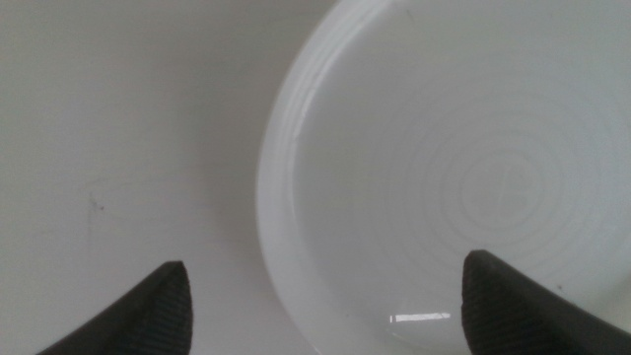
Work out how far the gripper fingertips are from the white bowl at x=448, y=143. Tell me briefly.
80 mm.

